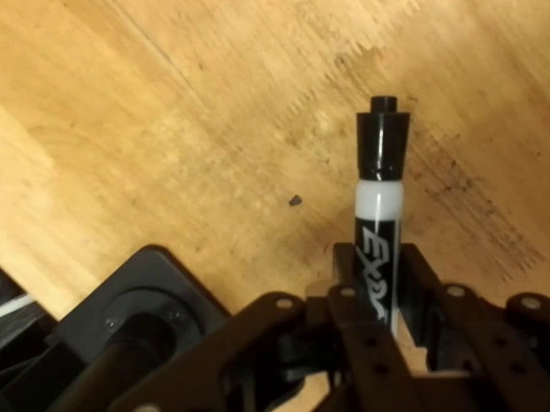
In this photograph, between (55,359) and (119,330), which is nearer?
(119,330)

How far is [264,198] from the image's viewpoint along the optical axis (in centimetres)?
22.1

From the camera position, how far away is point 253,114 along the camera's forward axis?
0.211 m

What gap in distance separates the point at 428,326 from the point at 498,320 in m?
0.028

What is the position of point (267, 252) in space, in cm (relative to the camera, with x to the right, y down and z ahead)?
(-0.4, 2.4, 22.8)

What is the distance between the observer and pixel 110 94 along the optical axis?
219 millimetres

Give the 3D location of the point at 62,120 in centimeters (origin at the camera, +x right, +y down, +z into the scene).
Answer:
(-10.4, -4.2, 22.6)

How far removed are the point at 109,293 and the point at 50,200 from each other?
2.26 inches

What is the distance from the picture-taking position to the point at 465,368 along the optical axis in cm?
9.8

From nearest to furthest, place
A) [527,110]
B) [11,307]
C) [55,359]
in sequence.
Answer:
[527,110]
[55,359]
[11,307]

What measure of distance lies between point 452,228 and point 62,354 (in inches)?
36.29

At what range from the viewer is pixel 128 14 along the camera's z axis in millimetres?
208

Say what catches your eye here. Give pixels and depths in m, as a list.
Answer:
- marker (379, 200): 0.156 m

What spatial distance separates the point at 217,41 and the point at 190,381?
0.159 meters

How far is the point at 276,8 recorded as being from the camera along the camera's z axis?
197 mm

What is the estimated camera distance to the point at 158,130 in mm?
220

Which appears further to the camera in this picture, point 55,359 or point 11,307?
point 11,307

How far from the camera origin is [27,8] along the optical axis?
0.702ft
